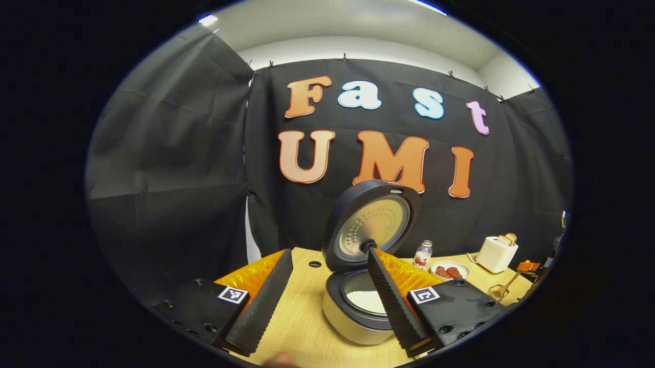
### Where along the depth axis is the surface at x=355, y=267, counting from the camera, in cm?
36.0 cm

### Where along the depth axis is the surface at x=411, y=227, counting from the camera, in cm?
35.9 cm

### Where along the depth axis is the surface at x=417, y=287, counting from the camera, in cm?
7.0 cm

### Where along the depth axis is the surface at x=404, y=152, counting from the camera, in cm?
72.0 cm

